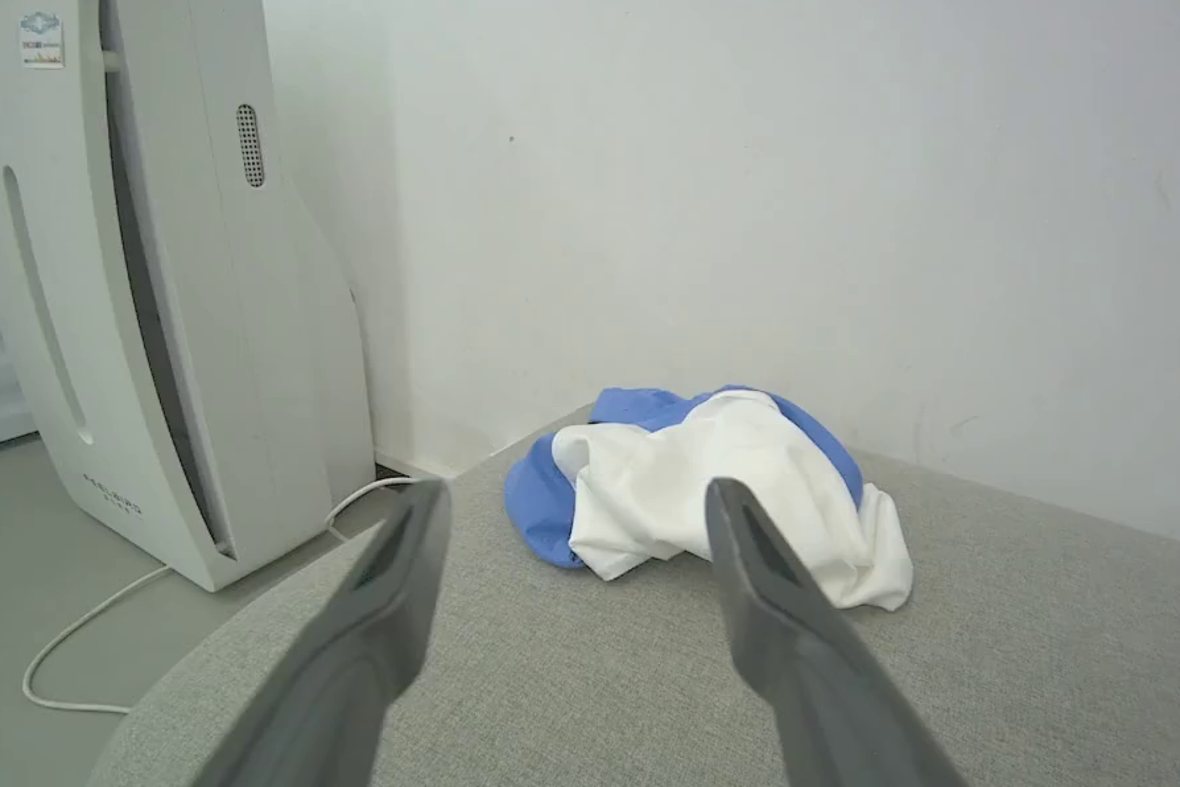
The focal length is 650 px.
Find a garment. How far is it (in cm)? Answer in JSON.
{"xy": [607, 482], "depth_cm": 33.6}
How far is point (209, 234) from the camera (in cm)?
70.9
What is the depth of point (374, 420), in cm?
115.2
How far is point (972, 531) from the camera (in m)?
0.40
